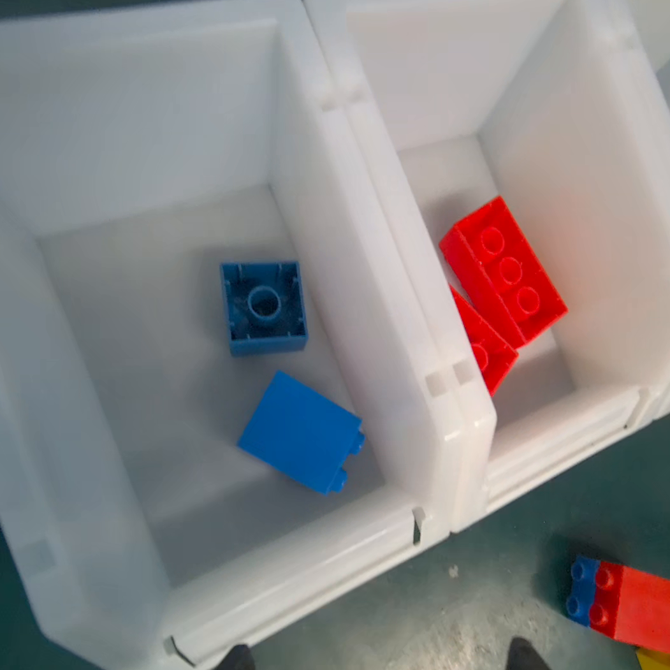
Input: Judged from the camera's view, is the sentence 'the red lego seen at column 512, row 292 is not on the gripper's left' true or false?
Output: true
Input: Is the blue brick seen at column 584, row 567 closer to the image's left edge than to its right edge?
Output: no
Input: In the camera's image, would moving the blue lego seen at column 304, row 433 straight to the right head it toward the blue brick seen at column 584, row 567?
Output: yes
Input: Which way, left or right in the camera's view, would the blue lego seen at column 304, row 433 move if kicked on the side turned away from the red lego seen at column 512, row 292?
Output: right
